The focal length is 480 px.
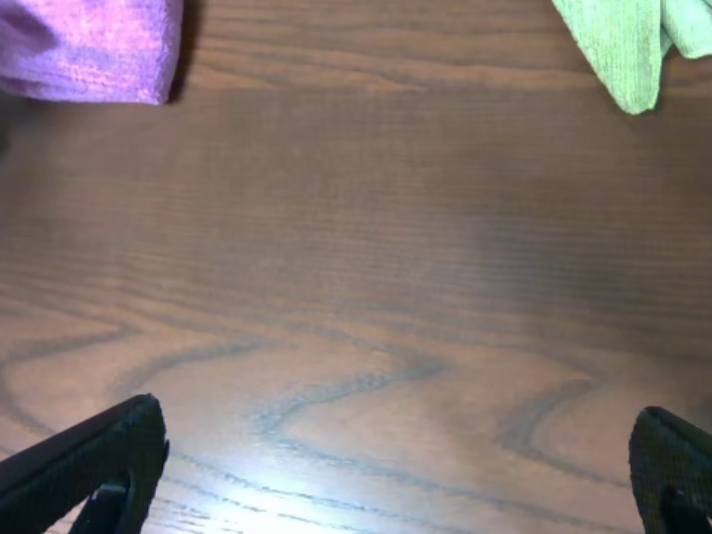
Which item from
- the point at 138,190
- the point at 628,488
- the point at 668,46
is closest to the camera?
the point at 628,488

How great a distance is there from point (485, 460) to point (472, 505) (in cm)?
2.3

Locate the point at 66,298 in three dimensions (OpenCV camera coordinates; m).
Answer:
(-0.192, 0.021, 0.335)

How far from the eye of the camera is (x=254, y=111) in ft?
1.128

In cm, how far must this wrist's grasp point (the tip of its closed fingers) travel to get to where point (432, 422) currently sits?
17.8

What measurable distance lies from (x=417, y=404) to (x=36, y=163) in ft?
1.075

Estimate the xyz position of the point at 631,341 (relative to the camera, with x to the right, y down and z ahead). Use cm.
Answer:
(15.0, 4.1, 24.9)

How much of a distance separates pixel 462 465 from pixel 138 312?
220 mm

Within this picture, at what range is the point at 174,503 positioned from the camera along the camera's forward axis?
11.08 inches

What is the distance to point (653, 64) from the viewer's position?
0.264 meters

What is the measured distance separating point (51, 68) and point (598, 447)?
421mm

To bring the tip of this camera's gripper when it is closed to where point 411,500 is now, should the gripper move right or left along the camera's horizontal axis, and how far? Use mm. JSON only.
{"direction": "right", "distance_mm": 22}

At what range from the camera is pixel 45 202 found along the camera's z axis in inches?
14.20

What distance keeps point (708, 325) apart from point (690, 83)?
0.497 ft

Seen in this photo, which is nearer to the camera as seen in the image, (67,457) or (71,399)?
(67,457)

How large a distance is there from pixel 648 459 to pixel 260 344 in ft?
0.790

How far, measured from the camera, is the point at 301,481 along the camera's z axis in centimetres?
26.8

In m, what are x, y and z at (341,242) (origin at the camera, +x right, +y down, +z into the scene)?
(-0.008, -0.015, 0.302)

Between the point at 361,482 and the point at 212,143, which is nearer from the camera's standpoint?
the point at 361,482

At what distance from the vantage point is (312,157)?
1.061 feet

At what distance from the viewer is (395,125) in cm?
31.7

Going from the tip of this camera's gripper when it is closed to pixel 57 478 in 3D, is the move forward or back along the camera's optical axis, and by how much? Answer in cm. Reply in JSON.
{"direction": "back", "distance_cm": 2.2}

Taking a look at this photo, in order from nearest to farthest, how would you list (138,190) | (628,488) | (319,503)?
(628,488), (319,503), (138,190)

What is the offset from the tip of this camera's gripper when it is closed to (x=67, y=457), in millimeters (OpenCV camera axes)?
(-51, -6, -19)

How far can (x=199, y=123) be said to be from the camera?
0.351m

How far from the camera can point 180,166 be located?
0.344 meters

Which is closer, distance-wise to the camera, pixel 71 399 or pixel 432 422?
pixel 432 422
